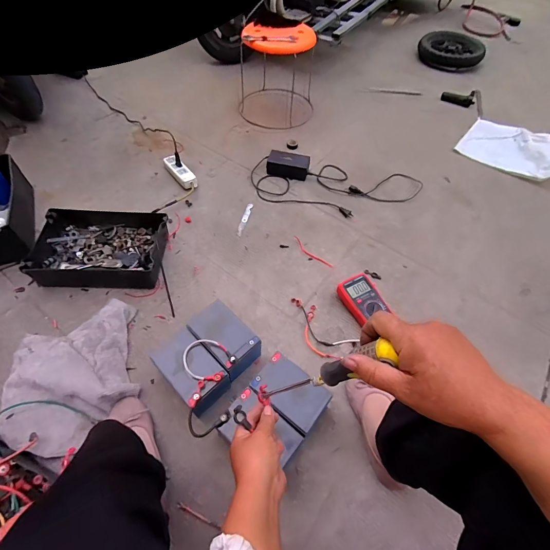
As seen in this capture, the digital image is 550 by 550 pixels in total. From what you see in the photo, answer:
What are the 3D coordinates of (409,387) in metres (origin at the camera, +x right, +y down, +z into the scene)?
(0.116, 0.097, 0.274)

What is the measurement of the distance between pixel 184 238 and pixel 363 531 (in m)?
0.84

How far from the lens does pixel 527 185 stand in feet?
3.78

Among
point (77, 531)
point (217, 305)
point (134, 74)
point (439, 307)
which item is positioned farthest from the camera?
point (134, 74)

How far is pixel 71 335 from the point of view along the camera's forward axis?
770 mm

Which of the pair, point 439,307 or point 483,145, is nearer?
point 439,307

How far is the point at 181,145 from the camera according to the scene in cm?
126.5

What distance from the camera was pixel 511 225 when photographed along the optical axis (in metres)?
1.02

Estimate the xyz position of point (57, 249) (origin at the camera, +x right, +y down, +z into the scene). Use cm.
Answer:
(-61.0, -7.1, 89.1)

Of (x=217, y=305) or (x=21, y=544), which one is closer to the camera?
(x=21, y=544)

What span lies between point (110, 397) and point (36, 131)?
1.21 m

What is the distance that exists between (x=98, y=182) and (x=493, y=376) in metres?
1.26

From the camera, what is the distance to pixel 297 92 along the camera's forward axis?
1.44 meters

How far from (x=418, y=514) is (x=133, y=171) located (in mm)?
1288

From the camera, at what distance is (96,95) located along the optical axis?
1437 millimetres

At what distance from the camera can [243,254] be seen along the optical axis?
0.96m

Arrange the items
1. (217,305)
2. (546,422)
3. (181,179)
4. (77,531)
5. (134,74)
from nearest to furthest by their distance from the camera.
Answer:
(546,422) → (77,531) → (217,305) → (181,179) → (134,74)

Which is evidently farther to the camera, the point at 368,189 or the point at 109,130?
the point at 109,130

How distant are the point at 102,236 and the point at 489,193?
128.1 centimetres

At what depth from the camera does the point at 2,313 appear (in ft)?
2.67

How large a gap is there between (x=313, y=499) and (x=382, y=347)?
19.79 inches

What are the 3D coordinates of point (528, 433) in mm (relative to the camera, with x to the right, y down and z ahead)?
(186, 116, 233)

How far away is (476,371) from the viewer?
26.1 cm
